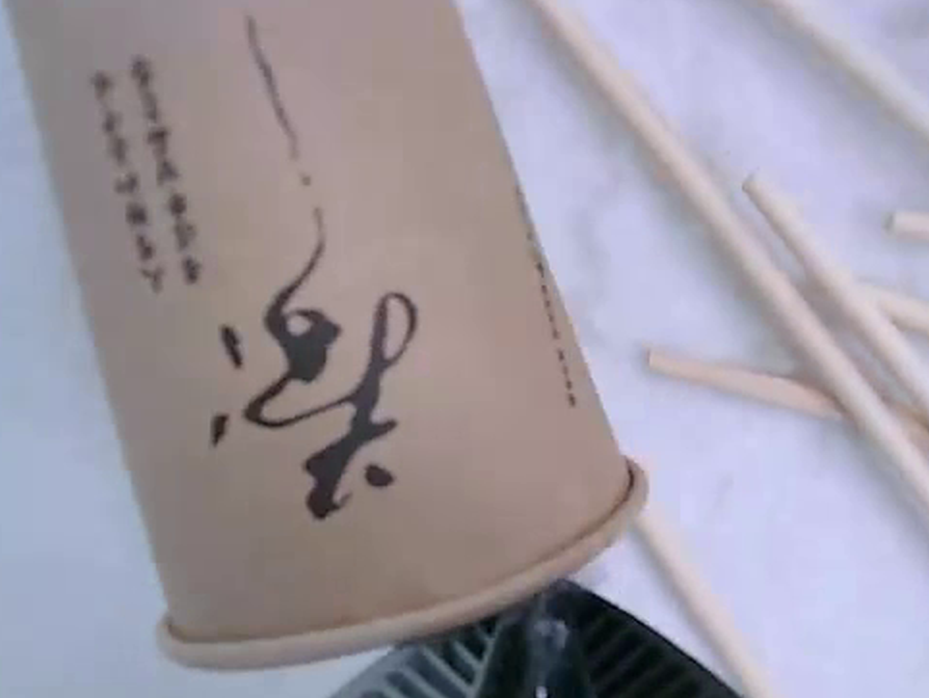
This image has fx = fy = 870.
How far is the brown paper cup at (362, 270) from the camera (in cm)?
11.2
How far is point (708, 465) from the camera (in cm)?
15.8
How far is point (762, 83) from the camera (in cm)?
13.3
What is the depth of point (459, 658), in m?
0.110
